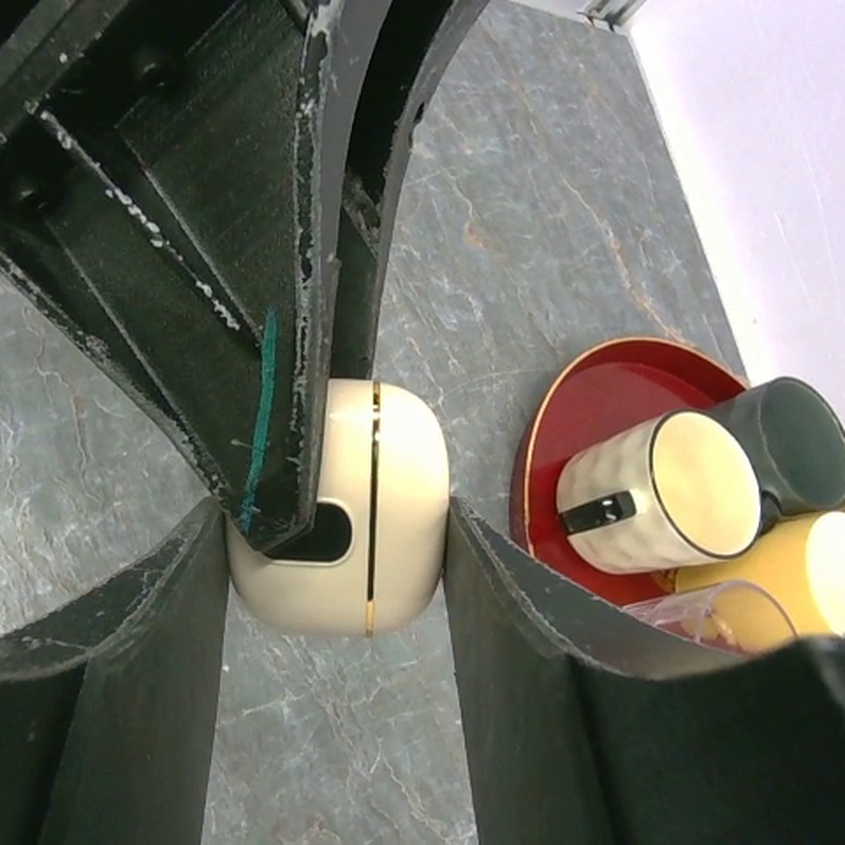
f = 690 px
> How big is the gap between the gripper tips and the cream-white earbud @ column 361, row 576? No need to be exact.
The cream-white earbud @ column 361, row 576 is 0.02 meters away.
